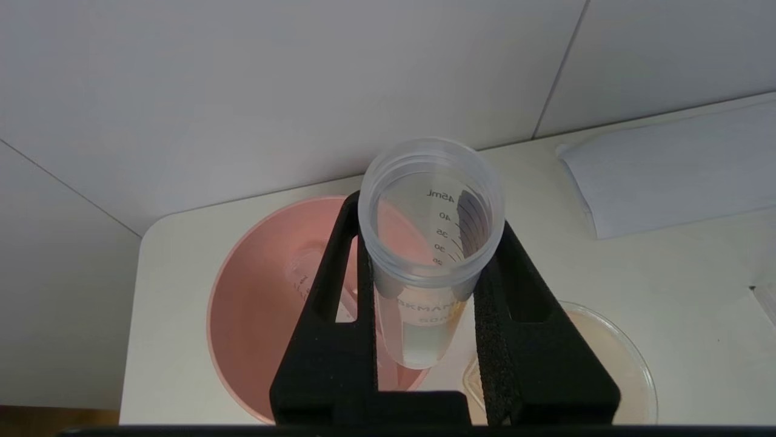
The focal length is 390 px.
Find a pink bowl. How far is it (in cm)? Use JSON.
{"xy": [254, 308], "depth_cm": 28.0}
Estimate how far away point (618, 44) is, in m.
0.300
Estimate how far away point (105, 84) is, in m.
0.237
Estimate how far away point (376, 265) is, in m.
0.095
